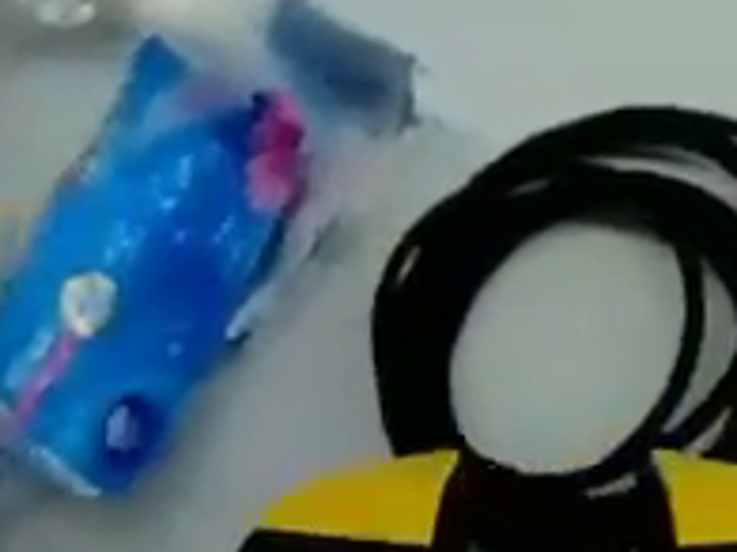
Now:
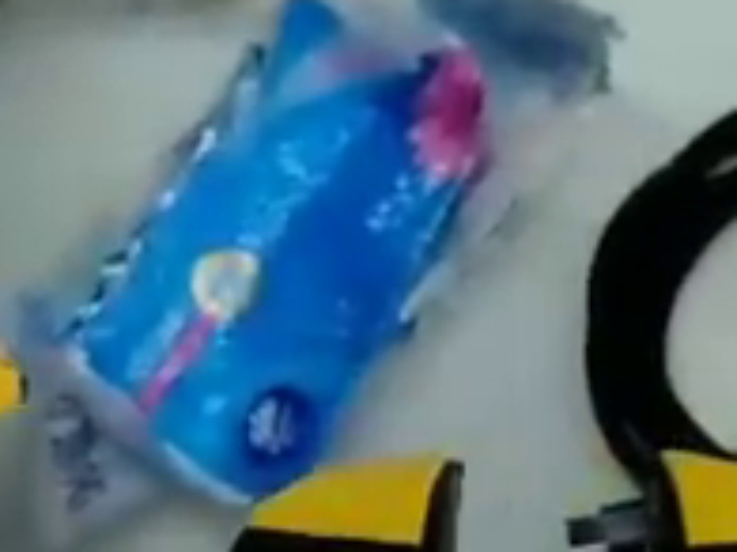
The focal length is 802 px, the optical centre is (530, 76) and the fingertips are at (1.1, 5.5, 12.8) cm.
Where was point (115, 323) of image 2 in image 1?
out of view
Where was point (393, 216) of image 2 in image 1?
[226, 242]
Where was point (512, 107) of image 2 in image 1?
[334, 141]
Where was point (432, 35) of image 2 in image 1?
[267, 76]
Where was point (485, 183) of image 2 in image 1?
[303, 211]
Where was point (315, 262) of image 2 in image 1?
[161, 285]
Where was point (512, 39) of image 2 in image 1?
[336, 78]
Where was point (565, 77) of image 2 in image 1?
[376, 113]
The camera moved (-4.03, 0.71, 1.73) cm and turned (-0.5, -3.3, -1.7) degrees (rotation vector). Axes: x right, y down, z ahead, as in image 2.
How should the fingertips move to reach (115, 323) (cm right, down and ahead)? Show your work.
Same point in image 1: out of view, so can't triangulate
Depth by eye ≈ 17.2 cm
Right of the camera ≈ -10.2 cm
Down from the camera ≈ 6.1 cm
From the fingertips = (right, down, depth) − fingertips = (-10.2, 6.1, 17.2) − (1.1, 5.5, 12.8) = (-11.3, 0.6, 4.4) cm
Is that point where the fingertips would close? no
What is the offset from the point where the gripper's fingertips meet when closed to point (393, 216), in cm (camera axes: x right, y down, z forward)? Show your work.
Same point in image 1: (226, 242)
Lens distortion: too large to triangulate
Depth by eye ≈ 20.3 cm
Right of the camera = (x − centre x) × depth ÷ focal length = (393 − 530) × 20.3 ÷ 802 = -3.5 cm
Down from the camera = (y − centre y) × depth ÷ focal length = (216 − 76) × 20.3 ÷ 802 = 3.5 cm
From the fingertips = (right, down, depth) − fingertips = (-3.5, 3.5, 20.3) − (1.1, 5.5, 12.8) = (-4.6, -2.0, 7.5) cm
Is that point where the fingertips would close? no
